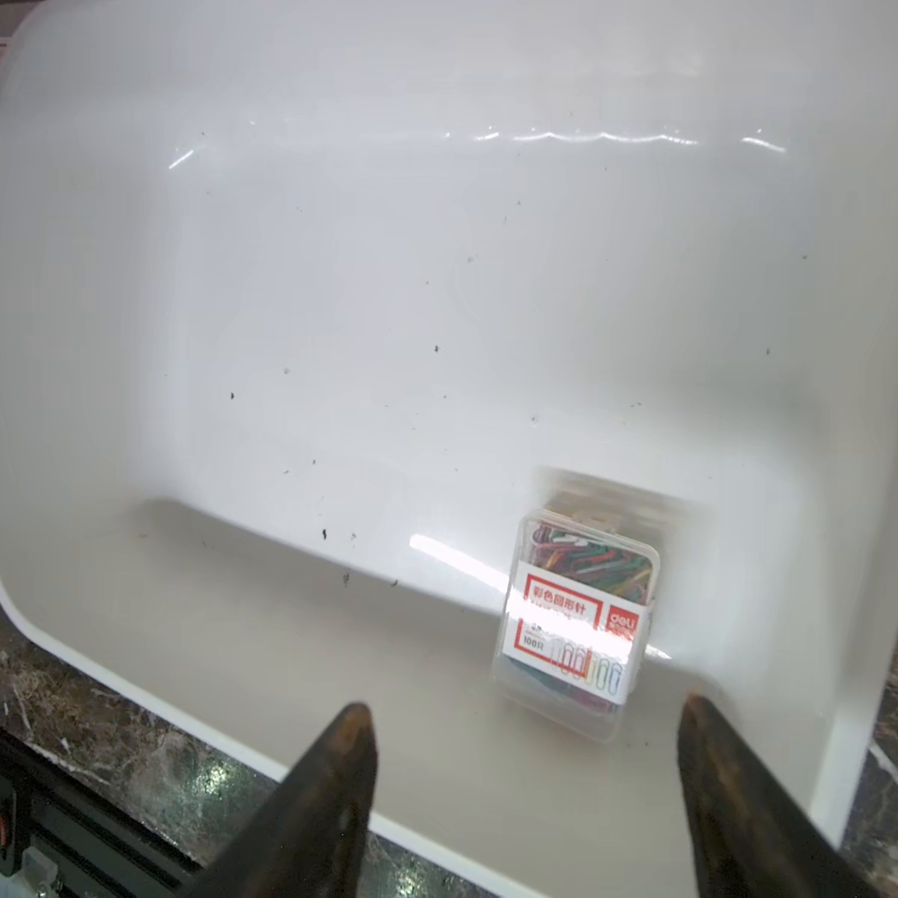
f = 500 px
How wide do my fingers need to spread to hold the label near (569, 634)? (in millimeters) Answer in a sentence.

I'd estimate 47 mm.

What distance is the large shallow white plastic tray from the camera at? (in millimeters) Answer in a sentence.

It's about 219 mm away.

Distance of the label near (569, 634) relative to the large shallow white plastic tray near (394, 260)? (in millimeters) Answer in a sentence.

My estimate is 161 mm.

